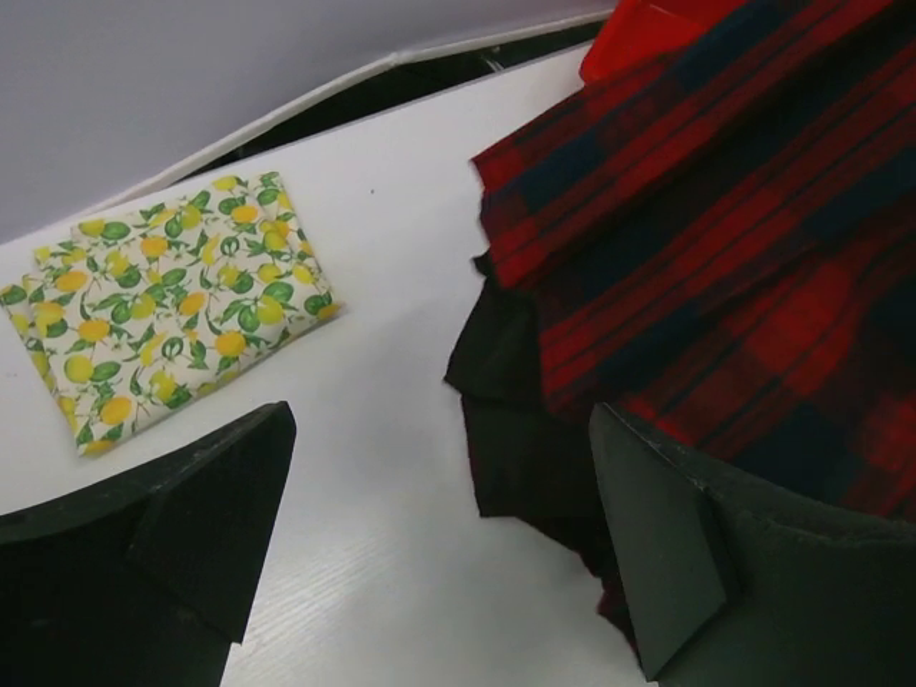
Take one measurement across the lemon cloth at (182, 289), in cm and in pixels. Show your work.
Real size: about 24.6 cm
Opposite edges: (35, 365), (301, 228)
Size in pixels = sqrt((301 - 35)^2 + (365 - 228)^2) = 299 px
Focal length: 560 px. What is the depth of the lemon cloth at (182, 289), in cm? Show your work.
Depth = focal length * real size / size in pixels = 560 * 24.6 / 299 = 46.1 cm
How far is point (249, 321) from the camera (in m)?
0.459
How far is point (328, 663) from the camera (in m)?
0.397
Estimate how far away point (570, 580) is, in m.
0.440
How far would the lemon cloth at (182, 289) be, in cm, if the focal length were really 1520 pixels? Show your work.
Depth = focal length * real size / size in pixels = 1520 * 24.6 / 299 = 125.1 cm
